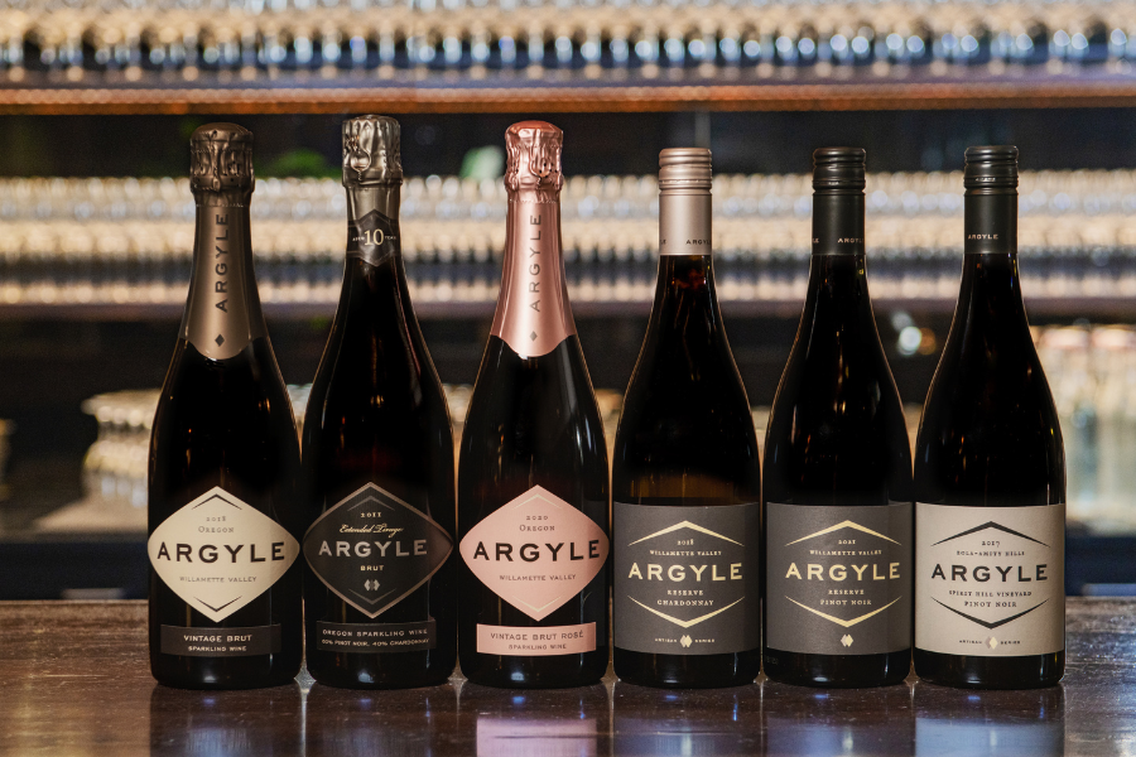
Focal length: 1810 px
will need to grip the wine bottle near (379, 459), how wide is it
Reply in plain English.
That'd be about 8.3 cm.
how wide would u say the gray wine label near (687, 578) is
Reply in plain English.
Best guess: 8.8 cm.
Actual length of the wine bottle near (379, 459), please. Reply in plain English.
32.2 cm.
